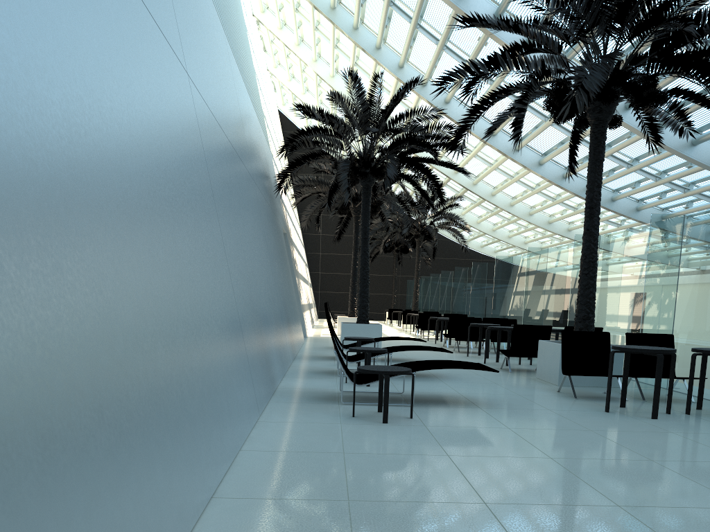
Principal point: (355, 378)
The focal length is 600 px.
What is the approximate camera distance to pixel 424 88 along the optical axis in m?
20.3

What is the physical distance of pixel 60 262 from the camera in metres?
2.10

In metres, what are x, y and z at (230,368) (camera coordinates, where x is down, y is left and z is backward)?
(-0.08, 1.01, -4.92)

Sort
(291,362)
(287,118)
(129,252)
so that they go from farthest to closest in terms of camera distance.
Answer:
1. (287,118)
2. (291,362)
3. (129,252)

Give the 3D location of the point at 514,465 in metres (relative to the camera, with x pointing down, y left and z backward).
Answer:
(0.65, -1.19, -4.51)

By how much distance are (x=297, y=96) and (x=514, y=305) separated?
20684 millimetres

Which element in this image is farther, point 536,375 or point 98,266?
point 536,375

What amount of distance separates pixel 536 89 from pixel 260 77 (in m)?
15.3

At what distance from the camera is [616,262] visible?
11.2 meters

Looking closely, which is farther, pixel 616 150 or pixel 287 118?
pixel 287 118

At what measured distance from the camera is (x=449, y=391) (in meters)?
8.27

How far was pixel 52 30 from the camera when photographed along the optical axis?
7.97ft

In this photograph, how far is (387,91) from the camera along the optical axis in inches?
916

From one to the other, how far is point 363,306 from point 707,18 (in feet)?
28.8

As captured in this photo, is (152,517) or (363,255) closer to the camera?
(152,517)

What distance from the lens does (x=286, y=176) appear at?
1433cm

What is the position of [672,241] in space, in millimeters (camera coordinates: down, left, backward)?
(-2064, -4776, -9102)

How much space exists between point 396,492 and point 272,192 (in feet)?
43.3

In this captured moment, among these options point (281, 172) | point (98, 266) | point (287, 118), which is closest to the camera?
point (98, 266)

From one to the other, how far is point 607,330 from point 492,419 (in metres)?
6.23

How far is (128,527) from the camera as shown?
2.25 metres

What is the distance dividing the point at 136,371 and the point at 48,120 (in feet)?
3.38

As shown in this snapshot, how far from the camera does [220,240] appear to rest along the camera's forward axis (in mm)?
5627
